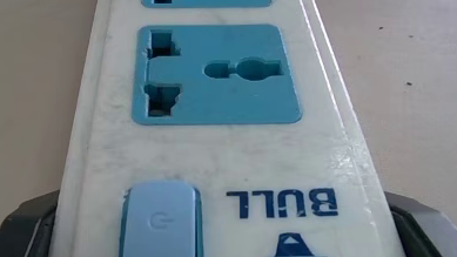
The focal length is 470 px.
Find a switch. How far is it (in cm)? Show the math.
Position in the image: (160, 223)
Opposite edges: (124, 234), (197, 236)
Apparent span = sqrt((197 - 124)^2 + (236 - 234)^2) = 73 px
Real span ≈ 1.1 cm
Distance from the camera = focal length * real span / apparent span = 470 * 1.1 / 73 = 7.1 cm
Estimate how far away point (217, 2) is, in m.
0.113
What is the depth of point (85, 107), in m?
0.093
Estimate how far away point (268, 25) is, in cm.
10.6
